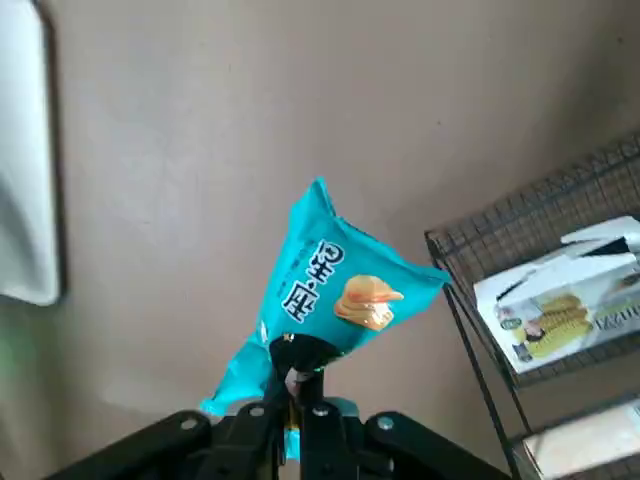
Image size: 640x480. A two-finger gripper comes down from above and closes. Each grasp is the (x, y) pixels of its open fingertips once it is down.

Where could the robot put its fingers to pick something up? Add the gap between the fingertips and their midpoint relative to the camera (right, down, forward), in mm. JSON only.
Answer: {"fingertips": [[479, 409], [504, 404]], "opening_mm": 30, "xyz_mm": [206, 201, 466]}

